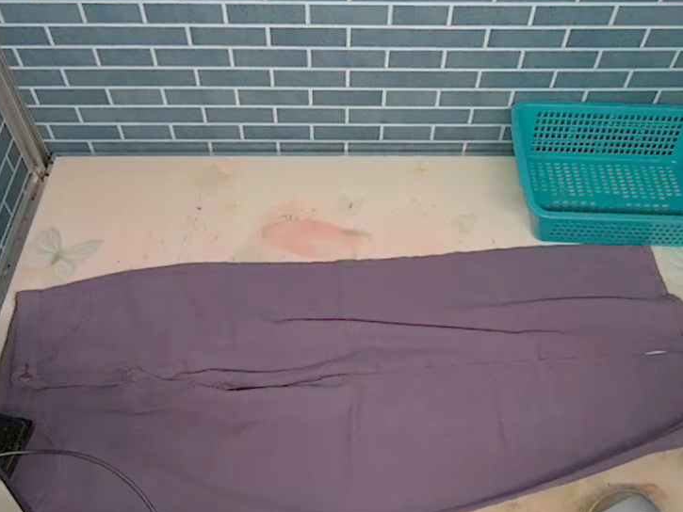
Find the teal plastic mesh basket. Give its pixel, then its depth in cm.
(586, 173), 121.7 cm
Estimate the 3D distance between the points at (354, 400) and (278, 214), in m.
0.36
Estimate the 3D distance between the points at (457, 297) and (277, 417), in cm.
32.6
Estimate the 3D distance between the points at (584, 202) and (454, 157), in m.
0.25
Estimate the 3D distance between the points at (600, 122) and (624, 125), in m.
0.04
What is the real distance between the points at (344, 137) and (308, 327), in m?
0.40
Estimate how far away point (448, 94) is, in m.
1.17
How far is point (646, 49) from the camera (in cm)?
109.8
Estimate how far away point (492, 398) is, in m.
0.94
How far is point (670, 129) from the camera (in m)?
1.19
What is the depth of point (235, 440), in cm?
90.4
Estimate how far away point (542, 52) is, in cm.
110.8
